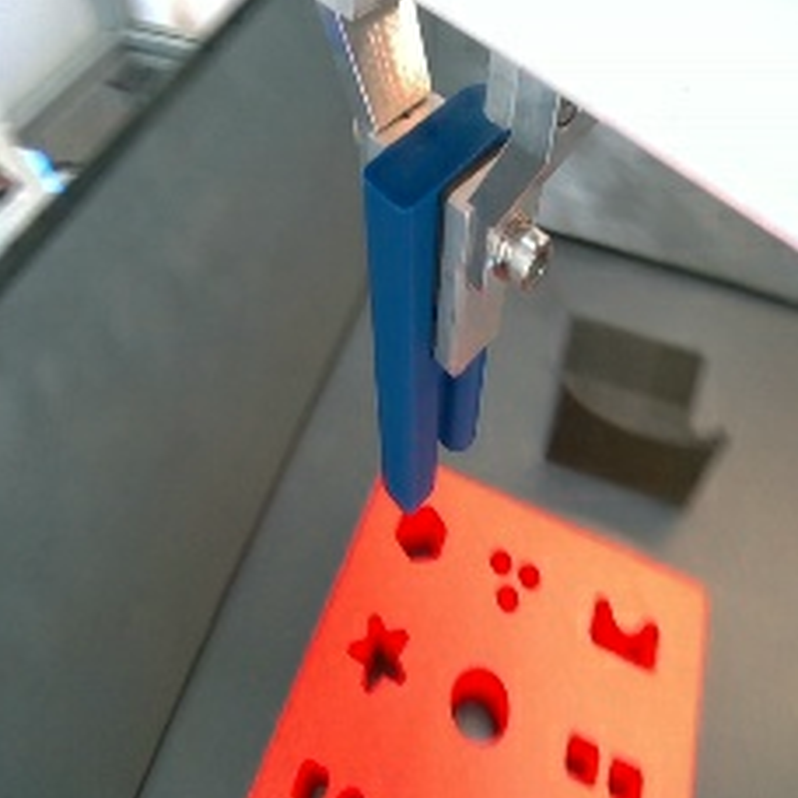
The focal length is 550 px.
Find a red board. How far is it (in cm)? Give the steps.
Location: (484, 677)
Edge pixels: (305, 664), (699, 697)
Size in pixels = √((699 − 305)² + (697 − 664)²) = 395 px
Actual size ≈ 24.3 cm
Depth = focal length × actual size ÷ size in pixels = 550 × 24.3 ÷ 395 = 33.8 cm
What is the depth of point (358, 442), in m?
0.48
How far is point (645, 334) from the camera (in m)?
0.54
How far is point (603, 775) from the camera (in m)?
0.31
